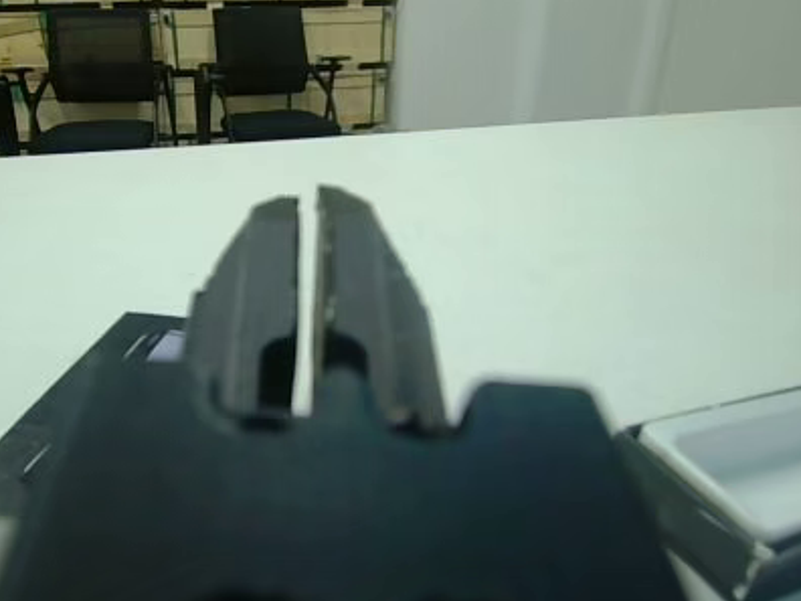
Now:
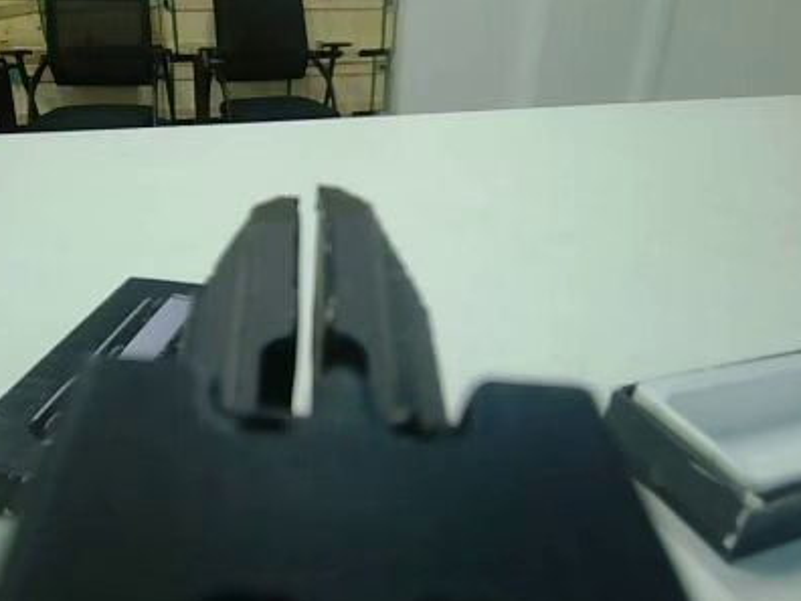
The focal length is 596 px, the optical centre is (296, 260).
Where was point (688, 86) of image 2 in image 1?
[688, 95]
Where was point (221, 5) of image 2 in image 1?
[221, 20]
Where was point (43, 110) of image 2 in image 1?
[45, 126]
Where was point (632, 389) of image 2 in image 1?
[637, 430]
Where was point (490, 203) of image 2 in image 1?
[491, 224]
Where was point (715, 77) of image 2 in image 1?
[714, 86]
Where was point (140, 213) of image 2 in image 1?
[139, 239]
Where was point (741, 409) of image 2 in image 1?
[750, 449]
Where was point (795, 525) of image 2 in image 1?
out of view
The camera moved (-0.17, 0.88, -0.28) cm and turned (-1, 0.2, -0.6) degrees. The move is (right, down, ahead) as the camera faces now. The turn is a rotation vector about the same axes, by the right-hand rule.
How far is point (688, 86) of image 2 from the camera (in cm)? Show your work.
Match in image 1: (688, 95)
Lens distortion: small
Without the rotation = (688, 95) rotated by (1, -0.2, 0.6) degrees = (689, 88)
Shift in y = 88 - 86 = 2 px, too small to triangulate
Estimated depth: about 276.6 cm
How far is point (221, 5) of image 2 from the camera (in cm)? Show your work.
Match in image 1: (221, 20)
Lens distortion: small
Without the rotation = (221, 20) rotated by (1, -0.2, 0.6) degrees = (221, 7)
Shift in y = 7 - 5 = 2 px, too small to triangulate
Estimated depth: about 248.8 cm
